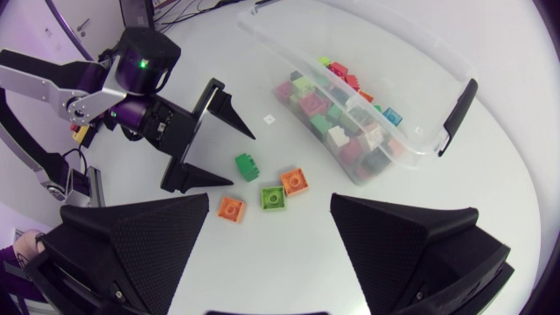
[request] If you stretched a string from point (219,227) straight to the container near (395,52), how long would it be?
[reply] 0.372 m.
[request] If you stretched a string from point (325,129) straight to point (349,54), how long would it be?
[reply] 0.170 m.
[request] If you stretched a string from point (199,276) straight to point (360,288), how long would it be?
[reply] 0.235 m.
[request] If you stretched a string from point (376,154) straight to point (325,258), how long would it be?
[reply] 0.161 m.
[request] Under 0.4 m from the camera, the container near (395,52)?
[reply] Yes.
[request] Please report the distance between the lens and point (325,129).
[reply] 0.255 m.
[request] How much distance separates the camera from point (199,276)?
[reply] 0.244 m.
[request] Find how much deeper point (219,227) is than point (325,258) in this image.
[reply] 0.044 m.
